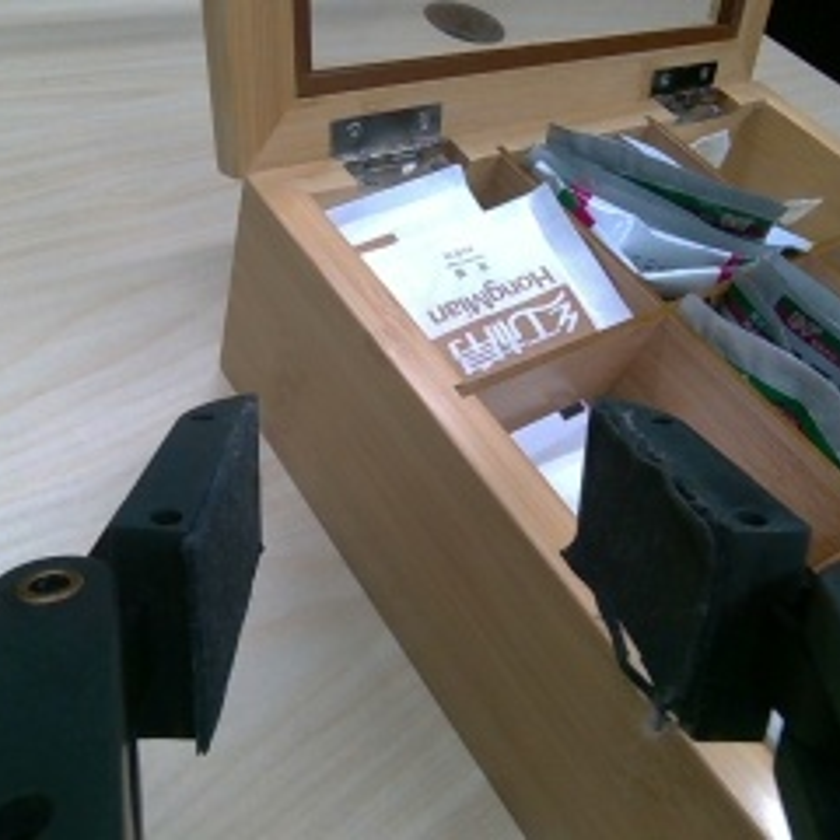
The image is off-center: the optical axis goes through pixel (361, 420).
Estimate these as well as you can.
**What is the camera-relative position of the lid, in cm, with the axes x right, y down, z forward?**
(-1.1, -9.3, 19.7)

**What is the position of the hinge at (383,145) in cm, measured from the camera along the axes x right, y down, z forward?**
(0.6, -7.6, 21.0)

